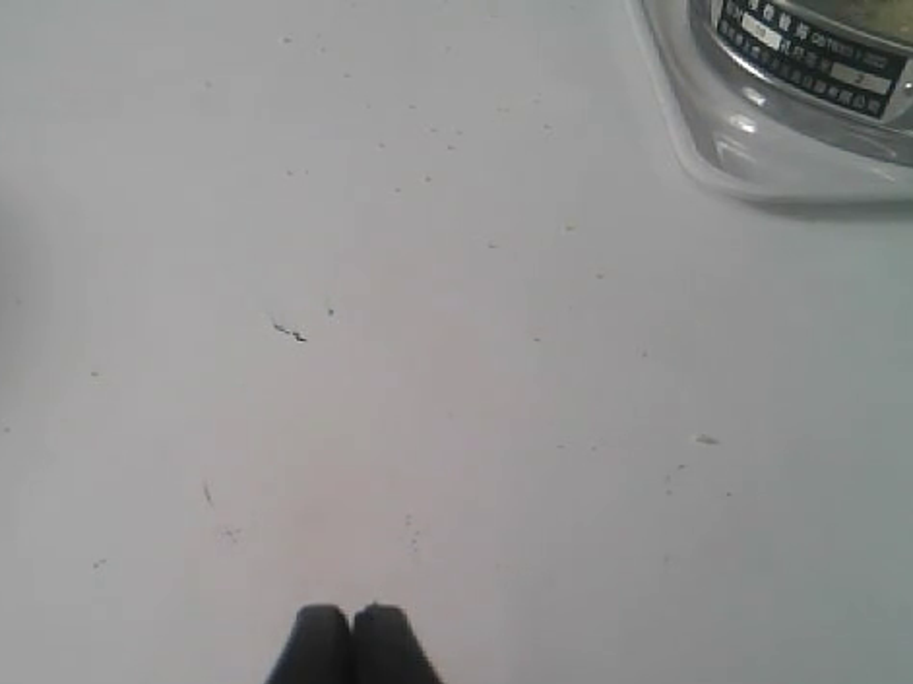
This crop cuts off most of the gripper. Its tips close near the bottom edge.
Q: Left of the end effector or right of it, where's the black label @ x=840, y=72?
A: right
Q: How far is the black label @ x=840, y=72 in front of your fingers, counting only the direction they point (cm)?
A: 26.8 centimeters
